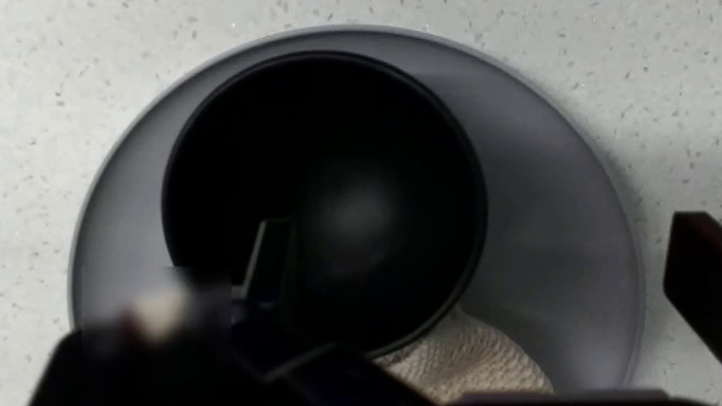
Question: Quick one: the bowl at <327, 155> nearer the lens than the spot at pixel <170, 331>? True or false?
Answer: False

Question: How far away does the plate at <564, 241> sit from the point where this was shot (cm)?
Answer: That's 32.3 centimetres.

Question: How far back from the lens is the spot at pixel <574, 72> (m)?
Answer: I'd say 0.308 metres.

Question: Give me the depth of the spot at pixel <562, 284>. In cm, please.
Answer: Close to 32.8 centimetres.

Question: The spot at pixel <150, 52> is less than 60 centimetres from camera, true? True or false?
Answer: True

